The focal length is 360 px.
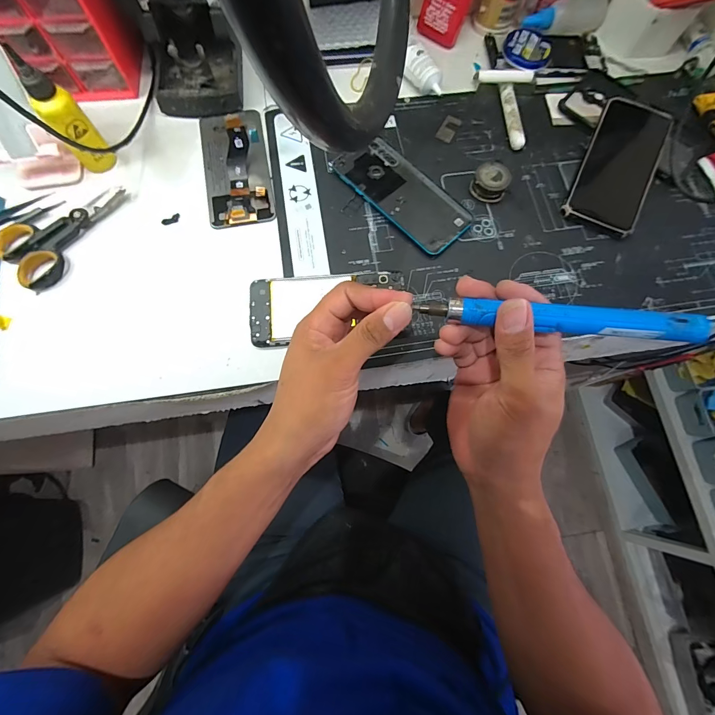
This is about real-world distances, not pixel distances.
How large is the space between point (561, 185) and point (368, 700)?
521 mm

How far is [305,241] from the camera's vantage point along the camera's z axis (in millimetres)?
389

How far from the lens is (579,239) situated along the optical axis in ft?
1.332

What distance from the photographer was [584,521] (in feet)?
3.448

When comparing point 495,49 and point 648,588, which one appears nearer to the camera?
point 495,49

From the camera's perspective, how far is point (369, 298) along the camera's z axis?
0.828 ft

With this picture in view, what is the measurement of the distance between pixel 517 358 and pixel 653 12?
55.9 centimetres

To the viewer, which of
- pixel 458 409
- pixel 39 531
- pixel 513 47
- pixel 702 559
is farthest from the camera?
pixel 702 559

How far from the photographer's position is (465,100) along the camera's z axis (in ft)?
1.499

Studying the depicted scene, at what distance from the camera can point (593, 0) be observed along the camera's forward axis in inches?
19.03

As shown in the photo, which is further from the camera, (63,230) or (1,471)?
(1,471)

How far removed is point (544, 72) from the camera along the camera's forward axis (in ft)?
1.544

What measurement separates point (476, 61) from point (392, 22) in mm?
396

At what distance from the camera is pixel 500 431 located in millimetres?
236

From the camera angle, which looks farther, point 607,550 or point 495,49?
point 607,550

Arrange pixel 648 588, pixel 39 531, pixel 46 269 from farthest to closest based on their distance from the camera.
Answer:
pixel 648 588 > pixel 39 531 > pixel 46 269

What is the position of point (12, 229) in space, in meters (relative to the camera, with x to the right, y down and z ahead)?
(-0.350, -0.130, 0.364)

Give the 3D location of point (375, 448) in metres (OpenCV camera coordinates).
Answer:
(0.053, 0.273, 1.077)

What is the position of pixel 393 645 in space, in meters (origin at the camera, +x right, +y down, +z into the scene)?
(0.028, 0.228, 0.284)

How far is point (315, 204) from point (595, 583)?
1233mm

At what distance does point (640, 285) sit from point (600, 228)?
3.10 inches

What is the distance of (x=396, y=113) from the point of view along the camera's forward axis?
44.4 centimetres

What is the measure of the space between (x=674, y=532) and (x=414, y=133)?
122.9cm
